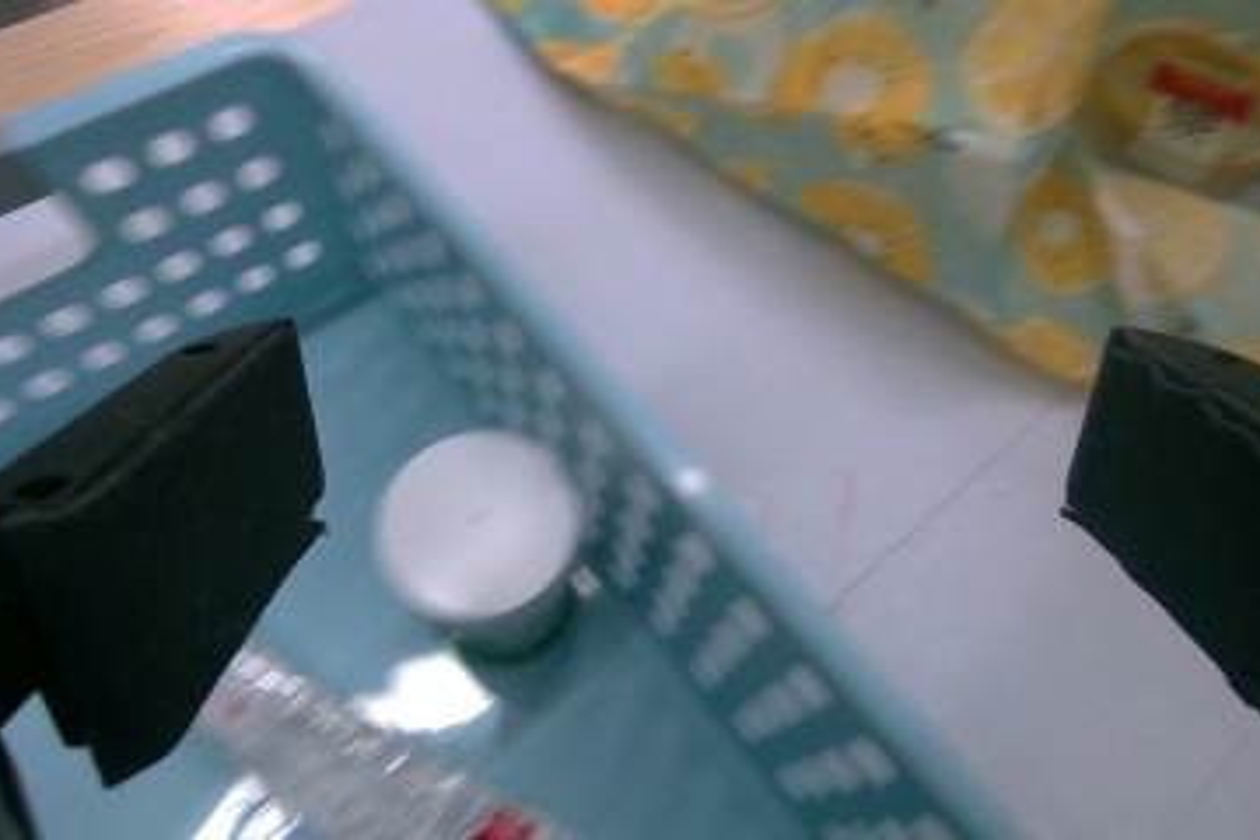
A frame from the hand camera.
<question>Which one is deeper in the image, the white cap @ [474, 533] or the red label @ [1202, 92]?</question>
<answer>The red label is deeper.</answer>
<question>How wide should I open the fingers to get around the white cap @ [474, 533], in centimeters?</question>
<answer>4.2 centimeters wide.</answer>
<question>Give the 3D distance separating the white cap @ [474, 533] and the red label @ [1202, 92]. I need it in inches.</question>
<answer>Approximately 12.0 inches.</answer>
